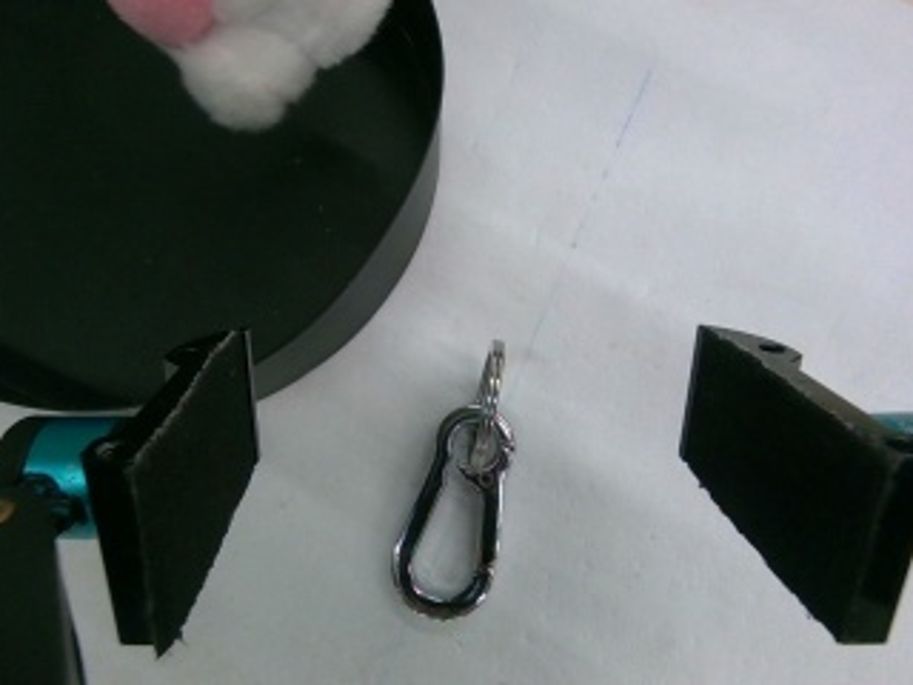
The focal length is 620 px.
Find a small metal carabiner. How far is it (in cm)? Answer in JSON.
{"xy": [486, 463], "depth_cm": 14.4}
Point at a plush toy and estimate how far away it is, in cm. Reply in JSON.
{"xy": [246, 47], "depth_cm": 11.0}
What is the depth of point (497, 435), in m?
0.145
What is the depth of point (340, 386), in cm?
15.6
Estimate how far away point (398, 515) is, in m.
0.148
